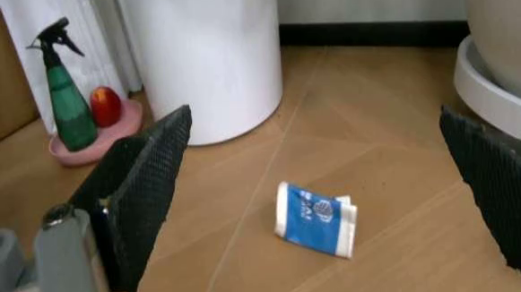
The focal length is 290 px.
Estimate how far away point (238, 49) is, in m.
0.597
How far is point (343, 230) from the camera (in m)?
0.401
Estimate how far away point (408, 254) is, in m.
0.402
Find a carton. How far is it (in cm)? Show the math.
Position in the image: (315, 220)
Edges: (275, 211), (355, 229)
Size in pixels = √((355 − 275)² + (229 − 211)²) = 82 px
True size ≈ 11.5 cm
Distance = focal length × true size ÷ size in pixels = 290 × 11.5 ÷ 82 = 40.7 cm
